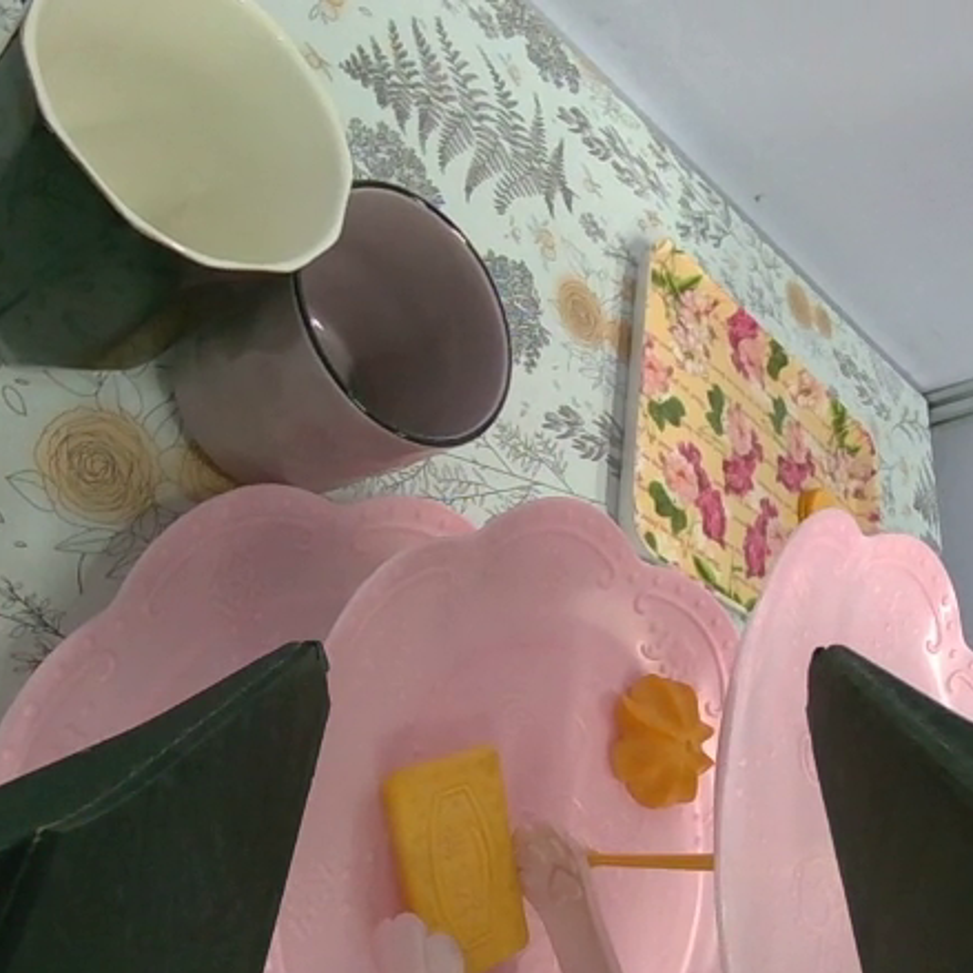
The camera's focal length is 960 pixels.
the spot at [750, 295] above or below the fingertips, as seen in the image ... Above.
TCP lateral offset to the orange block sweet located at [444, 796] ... 3.3 cm left.
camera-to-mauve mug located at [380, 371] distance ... 36.8 cm.
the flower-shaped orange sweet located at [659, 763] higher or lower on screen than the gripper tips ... Lower.
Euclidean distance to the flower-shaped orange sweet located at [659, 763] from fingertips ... 16.0 cm.
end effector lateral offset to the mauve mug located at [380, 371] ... 7.6 cm left.
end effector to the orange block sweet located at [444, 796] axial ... 2.4 cm.
